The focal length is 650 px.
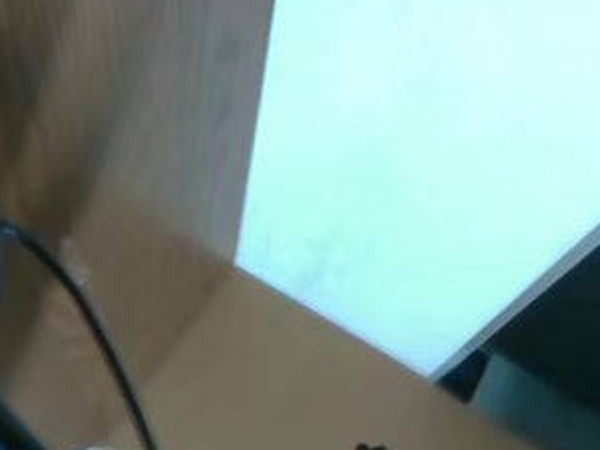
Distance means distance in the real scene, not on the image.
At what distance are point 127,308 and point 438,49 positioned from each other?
405 mm

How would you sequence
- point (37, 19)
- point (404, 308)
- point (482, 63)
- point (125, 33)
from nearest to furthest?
point (37, 19) → point (125, 33) → point (482, 63) → point (404, 308)

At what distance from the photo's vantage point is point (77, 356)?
0.635 m

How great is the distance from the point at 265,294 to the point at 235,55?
1.729ft

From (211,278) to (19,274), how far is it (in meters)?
0.580

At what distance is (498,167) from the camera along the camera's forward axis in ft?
2.160

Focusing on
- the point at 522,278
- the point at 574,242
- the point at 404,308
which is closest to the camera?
the point at 574,242

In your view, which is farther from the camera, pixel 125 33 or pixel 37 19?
pixel 125 33

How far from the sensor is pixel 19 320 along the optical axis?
1.539 ft

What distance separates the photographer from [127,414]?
92.6cm

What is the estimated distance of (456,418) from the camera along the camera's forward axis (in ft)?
3.262

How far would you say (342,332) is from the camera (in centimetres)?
104.7

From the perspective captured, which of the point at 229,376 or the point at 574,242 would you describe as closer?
the point at 574,242

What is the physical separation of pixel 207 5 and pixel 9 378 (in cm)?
34.0

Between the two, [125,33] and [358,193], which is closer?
[125,33]

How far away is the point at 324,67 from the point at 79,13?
1.147 ft

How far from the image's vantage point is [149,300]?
29.84 inches

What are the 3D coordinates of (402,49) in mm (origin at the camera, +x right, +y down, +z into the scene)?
(86, -154, 610)

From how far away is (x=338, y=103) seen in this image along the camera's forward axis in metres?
0.701

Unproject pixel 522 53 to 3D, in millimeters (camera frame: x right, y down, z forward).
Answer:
(171, -134, 559)

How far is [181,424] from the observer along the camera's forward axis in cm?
92.4

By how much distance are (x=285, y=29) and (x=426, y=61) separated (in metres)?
0.142

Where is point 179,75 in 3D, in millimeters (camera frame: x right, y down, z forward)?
(-98, -119, 520)
